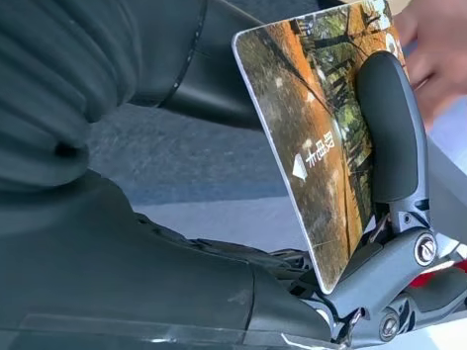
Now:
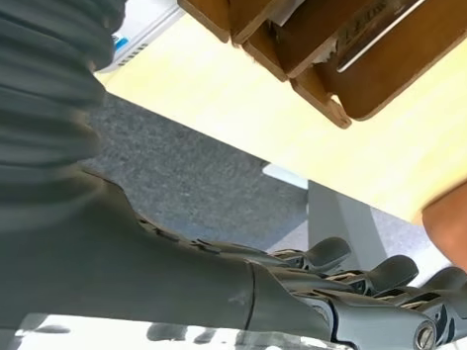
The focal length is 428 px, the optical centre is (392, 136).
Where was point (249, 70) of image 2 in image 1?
out of view
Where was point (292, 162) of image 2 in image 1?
out of view
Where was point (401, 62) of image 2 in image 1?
out of view
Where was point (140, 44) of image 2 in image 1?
out of view
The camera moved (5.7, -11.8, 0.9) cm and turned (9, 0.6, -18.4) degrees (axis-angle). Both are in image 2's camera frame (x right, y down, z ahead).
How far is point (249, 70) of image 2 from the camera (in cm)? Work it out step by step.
Match in image 1: out of view, so can't triangulate
Depth by eye ≈ 29.7 cm
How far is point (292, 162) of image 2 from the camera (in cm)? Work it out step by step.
Match in image 1: out of view, so can't triangulate
Depth by eye ≈ 38.8 cm
